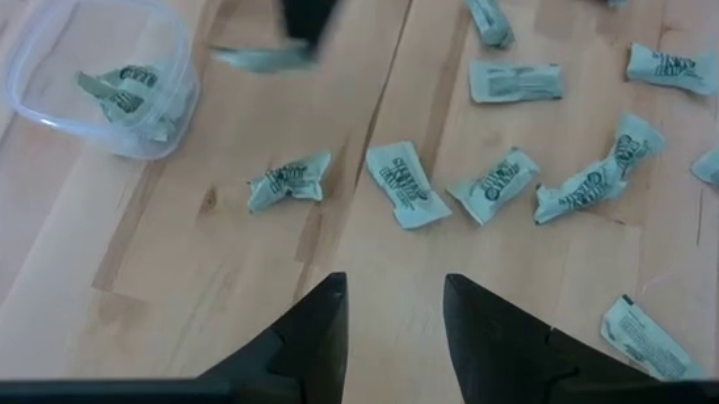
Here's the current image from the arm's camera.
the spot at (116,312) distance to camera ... 23.6 cm.
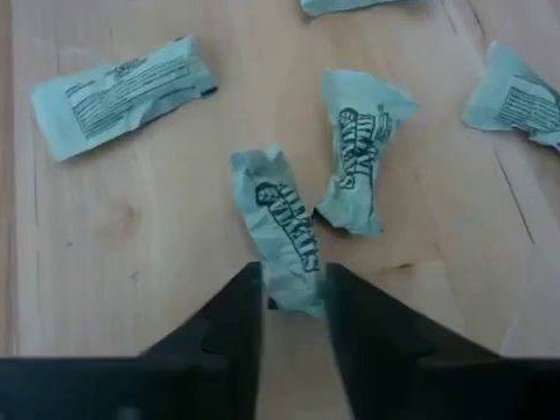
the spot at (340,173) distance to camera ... 12.1 cm.
